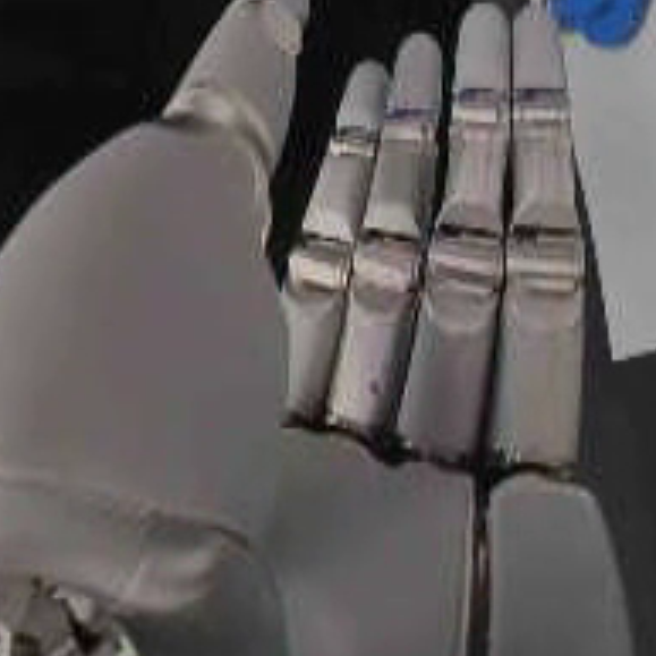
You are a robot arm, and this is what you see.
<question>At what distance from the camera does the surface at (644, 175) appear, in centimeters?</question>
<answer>around 20.9 centimeters</answer>
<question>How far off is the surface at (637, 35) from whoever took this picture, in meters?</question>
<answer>around 0.189 meters</answer>
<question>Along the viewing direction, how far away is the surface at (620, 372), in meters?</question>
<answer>around 0.262 meters</answer>
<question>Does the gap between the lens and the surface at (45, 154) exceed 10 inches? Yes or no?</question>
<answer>yes</answer>
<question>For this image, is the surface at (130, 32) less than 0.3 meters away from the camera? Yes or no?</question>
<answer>no</answer>
